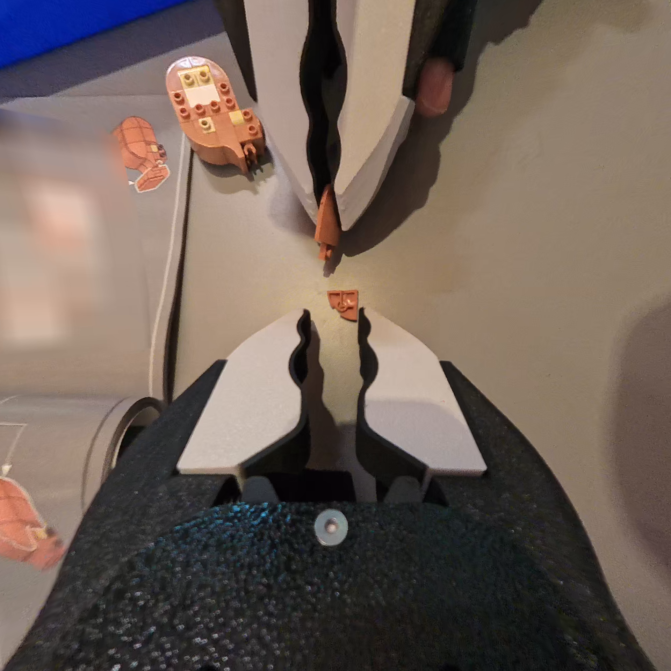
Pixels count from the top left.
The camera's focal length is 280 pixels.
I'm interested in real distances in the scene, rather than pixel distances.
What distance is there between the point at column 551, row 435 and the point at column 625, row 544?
Around 6 cm.
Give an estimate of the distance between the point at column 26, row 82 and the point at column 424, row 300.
I get 29 cm.
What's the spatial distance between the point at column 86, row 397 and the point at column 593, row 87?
About 33 cm apart.
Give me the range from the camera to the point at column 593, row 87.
Maybe 17 cm.
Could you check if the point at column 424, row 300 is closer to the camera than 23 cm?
Yes
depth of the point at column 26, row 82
Estimated at 18 cm.
